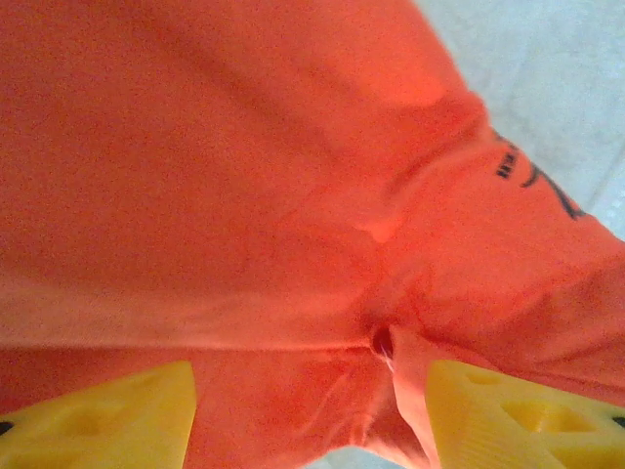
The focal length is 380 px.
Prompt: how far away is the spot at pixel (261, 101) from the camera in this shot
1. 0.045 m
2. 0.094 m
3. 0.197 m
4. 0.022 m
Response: 2.

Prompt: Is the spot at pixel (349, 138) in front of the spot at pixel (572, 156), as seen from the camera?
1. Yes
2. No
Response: 1.

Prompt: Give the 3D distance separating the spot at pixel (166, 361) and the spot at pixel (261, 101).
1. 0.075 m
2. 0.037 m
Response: 1.

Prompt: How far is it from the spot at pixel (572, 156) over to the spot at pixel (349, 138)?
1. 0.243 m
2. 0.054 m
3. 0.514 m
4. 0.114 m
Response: 1.

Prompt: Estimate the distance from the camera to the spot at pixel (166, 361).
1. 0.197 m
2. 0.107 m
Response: 2.

